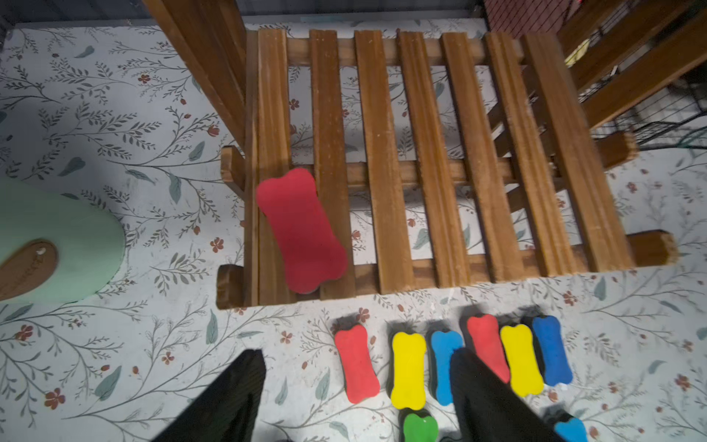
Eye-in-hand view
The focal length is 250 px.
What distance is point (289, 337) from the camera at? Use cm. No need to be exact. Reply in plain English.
Measured from the camera, point (289, 337) is 29 cm away.

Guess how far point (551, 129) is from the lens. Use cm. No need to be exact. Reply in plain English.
Point (551, 129) sits 21 cm from the camera.

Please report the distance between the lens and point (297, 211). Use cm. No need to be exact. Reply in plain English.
Point (297, 211) is at a depth of 15 cm.

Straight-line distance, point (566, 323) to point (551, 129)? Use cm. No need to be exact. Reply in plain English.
The segment joining point (566, 323) and point (551, 129) has a length of 25 cm.

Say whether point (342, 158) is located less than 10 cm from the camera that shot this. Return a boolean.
False

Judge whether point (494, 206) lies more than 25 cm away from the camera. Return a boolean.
False

